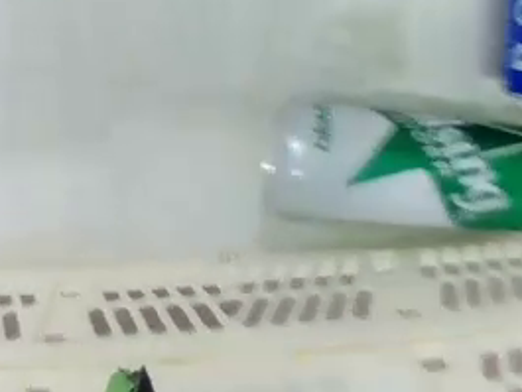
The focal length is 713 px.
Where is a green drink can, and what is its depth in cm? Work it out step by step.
Pixel: (418, 168)
Endpoints: (415, 227), (422, 115)
Span in pixels = sqrt((422 - 415)**2 + (227 - 115)**2) = 112 px
Physical span ~ 4.9 cm
Distance = focal length * physical span / span in pixels = 713 * 4.9 / 112 = 31.2 cm
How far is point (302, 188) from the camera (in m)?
0.307
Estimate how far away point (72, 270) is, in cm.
32.7
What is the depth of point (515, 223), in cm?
31.2
